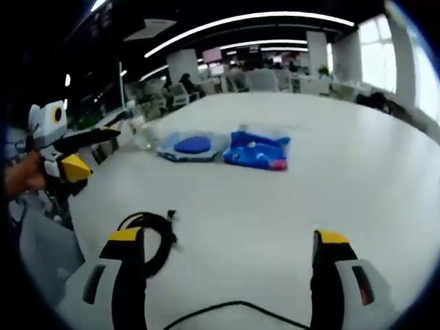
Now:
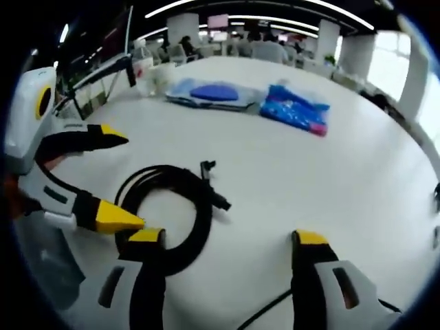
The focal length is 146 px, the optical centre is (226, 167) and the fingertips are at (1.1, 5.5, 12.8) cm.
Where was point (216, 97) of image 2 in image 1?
[192, 150]
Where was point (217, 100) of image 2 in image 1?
[193, 152]
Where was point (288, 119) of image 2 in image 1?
[249, 162]
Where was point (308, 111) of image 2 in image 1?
[270, 149]
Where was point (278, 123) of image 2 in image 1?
[241, 167]
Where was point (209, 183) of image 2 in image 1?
[171, 224]
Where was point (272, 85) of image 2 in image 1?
[233, 133]
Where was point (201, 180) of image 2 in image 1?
[167, 221]
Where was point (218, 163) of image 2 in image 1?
[181, 210]
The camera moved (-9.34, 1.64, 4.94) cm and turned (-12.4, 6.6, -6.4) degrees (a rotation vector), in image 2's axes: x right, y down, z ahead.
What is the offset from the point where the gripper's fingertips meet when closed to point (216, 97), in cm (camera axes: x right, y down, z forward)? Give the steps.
In image 1: (192, 150)
Lens distortion: small
Without the rotation = (192, 150) rotated by (12.4, -6.6, 6.4) degrees = (175, 110)
Parallax in x = 175 - 216 = -41 px
Pixels from centre = 175 - 226 = -51 px
Depth = (focal length * move right - pixels from centre * move ahead) / parallax = (146 * (-9.34) - (-51) * 4.94) / (-41) = (-1363.64 - (-251.94)) / (-41) = -1111.7 / (-41) = 27.1 cm
Right of the camera ~ -2.1 cm
Down from the camera ~ -14.0 cm
From the fingertips = (right, down, depth) - fingertips = (-2.1, -14.0, 27.1) - (1.1, 5.5, 12.8) = (-3.2, -19.5, 14.3) cm
Would closing now pinch that exact spot? no
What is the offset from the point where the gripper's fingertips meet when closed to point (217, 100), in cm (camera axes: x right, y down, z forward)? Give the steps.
In image 1: (193, 152)
Lens distortion: small
Without the rotation = (193, 152) rotated by (12.4, -6.6, 6.4) degrees = (176, 113)
Parallax in x = 176 - 217 = -41 px
Pixels from centre = 176 - 226 = -50 px
Depth = (focal length * move right - pixels from centre * move ahead) / parallax = (146 * (-9.34) - (-50) * 4.94) / (-41) = (-1363.64 - (-247)) / (-41) = -1116.64 / (-41) = 27.2 cm
Right of the camera ~ -1.9 cm
Down from the camera ~ -13.7 cm
From the fingertips = (right, down, depth) - fingertips = (-1.9, -13.7, 27.2) - (1.1, 5.5, 12.8) = (-3.0, -19.2, 14.4) cm
Would closing now pinch that exact spot? no
